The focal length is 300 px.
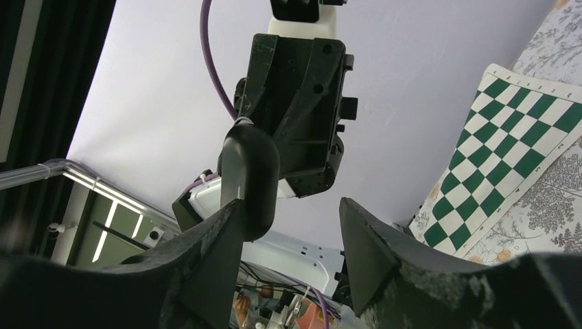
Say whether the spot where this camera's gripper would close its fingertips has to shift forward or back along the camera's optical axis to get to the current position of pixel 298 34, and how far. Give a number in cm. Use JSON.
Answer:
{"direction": "forward", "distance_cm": 9.4}

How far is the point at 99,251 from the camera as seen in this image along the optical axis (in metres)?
2.90

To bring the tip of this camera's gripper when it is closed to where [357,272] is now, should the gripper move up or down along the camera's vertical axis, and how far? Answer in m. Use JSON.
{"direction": "down", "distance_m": 0.020}

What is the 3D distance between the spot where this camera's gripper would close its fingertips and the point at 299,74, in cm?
12.8

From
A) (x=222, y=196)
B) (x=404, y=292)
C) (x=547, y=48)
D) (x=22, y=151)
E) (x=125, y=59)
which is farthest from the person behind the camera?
(x=22, y=151)

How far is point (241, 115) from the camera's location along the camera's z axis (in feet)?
0.67

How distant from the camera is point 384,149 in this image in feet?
2.44

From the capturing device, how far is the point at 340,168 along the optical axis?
0.77 metres

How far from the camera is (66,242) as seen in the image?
273.6 centimetres

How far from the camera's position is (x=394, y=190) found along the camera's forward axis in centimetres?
76.4

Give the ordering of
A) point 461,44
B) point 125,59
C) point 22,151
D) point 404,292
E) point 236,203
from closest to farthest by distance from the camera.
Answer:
1. point 404,292
2. point 236,203
3. point 461,44
4. point 125,59
5. point 22,151

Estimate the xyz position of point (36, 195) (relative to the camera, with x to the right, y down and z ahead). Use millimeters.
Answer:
(-2039, 221, 2327)

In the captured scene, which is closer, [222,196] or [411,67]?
[222,196]

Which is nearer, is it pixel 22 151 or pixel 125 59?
pixel 125 59

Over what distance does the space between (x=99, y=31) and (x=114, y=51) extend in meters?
1.73

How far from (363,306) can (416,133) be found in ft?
2.28

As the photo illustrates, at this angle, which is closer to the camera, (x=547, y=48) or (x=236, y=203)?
(x=236, y=203)

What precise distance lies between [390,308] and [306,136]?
0.538 feet

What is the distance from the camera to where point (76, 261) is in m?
2.93

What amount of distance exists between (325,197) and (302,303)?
18.17 inches

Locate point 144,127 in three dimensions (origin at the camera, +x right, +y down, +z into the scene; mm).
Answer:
(-417, -114, 825)

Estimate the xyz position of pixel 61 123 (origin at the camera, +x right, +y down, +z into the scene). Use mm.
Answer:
(-1715, -326, 2166)

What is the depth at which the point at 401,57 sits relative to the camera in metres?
0.69

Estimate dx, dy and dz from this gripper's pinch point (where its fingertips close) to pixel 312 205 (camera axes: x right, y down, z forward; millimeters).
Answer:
(51, 83, 654)

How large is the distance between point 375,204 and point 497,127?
1.114 ft

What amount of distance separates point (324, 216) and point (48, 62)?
218.5cm

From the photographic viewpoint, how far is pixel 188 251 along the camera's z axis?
81mm
